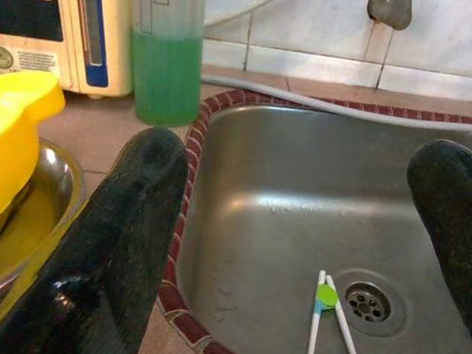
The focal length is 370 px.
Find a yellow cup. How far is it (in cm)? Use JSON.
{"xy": [13, 102], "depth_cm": 19.4}
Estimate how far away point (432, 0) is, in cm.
47.8
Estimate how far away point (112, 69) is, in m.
0.316
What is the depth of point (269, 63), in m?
0.502
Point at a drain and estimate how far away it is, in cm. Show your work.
Position in the image: (376, 311)
Endpoints: (361, 270), (383, 336)
Size in the image = √((383 − 361)² + (336 − 270)²) = 70 px
Actual size ≈ 7.6 cm
Distance from the camera = focal length × actual size / size in the image = 370 × 7.6 / 70 = 40.2 cm
